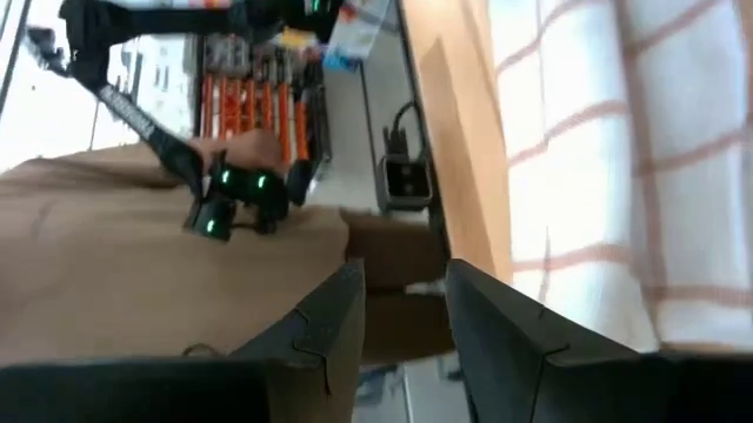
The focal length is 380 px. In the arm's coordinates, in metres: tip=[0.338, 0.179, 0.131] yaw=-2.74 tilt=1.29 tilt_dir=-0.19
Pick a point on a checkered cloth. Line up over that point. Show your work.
Checkered cloth: at (624, 69)
Going straight down, the gripper lands at: (714, 282)
Gap right in the image ≈ -0.017 m
Gap up in the image ≈ 0.103 m
Image right, in the arm's axes = (cos(yaw), sin(yaw)) = (cos(-2.74), sin(-2.74)) = (-0.920, -0.391)
Image up, in the arm's axes = (-sin(yaw), cos(yaw)) = (0.391, -0.920)
Move = gap right × image right + gap up × image up = -0.017 × (-0.920, -0.391) + 0.103 × (0.391, -0.920) = (0.056, -0.088) m
Target = tip + move = (0.338, 0.179) + (0.056, -0.088) = (0.394, 0.091) m
Distance to move = √(0.056² + (-0.088)²) = 0.104 m
Lined up to begin with (within 0.02 m)? 0.104 ≥ 0.02, so no
